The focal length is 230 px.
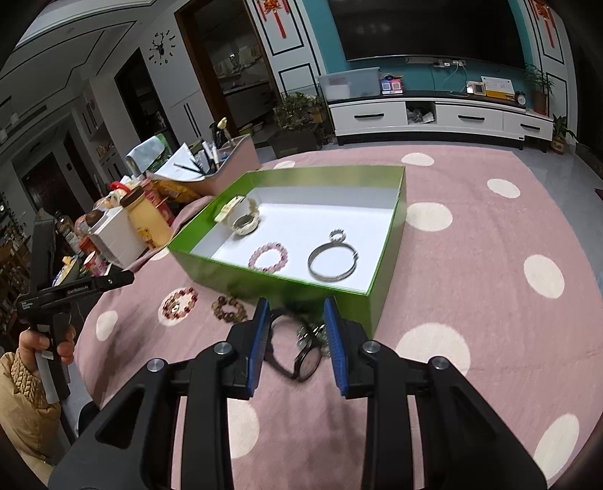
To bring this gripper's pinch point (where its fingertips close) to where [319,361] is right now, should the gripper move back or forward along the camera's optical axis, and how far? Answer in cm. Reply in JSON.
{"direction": "forward", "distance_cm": 6.3}

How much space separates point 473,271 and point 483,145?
5.987 feet

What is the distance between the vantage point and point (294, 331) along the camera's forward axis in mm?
226

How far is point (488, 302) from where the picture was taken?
0.567 feet

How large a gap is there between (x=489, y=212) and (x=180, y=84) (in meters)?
3.110

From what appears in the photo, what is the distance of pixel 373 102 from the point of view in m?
1.432

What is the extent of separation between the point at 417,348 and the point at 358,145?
181.2 cm

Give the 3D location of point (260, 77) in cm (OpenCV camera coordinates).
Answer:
(-65.4, -292.7, 326.5)

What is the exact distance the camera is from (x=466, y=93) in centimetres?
119.7

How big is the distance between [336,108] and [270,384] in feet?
6.082

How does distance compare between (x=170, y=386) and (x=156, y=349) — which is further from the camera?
(x=156, y=349)

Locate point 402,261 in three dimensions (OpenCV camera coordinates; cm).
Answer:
(12.1, 1.9, 25.1)

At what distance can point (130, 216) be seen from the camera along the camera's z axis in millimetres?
395

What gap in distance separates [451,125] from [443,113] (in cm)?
11.2

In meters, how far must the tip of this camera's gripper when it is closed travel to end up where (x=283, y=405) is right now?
0.112

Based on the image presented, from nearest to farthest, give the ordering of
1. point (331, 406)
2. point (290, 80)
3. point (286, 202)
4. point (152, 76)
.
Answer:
1. point (331, 406)
2. point (286, 202)
3. point (290, 80)
4. point (152, 76)

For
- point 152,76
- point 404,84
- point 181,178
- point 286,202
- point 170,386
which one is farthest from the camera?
point 152,76

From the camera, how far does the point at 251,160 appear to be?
0.590 meters

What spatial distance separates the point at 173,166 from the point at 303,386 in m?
0.627

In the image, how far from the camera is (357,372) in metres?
0.069

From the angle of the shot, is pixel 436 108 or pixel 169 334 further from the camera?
pixel 436 108

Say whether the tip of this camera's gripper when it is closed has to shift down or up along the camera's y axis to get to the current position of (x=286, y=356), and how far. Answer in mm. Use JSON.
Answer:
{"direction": "down", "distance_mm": 71}

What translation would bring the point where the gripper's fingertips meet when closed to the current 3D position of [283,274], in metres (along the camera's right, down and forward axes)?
(-0.019, 0.000, 0.159)

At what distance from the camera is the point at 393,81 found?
134.9 centimetres

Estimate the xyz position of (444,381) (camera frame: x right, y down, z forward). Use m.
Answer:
(0.049, 0.046, 0.056)

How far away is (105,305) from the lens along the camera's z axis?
33.6 centimetres

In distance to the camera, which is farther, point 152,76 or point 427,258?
point 152,76
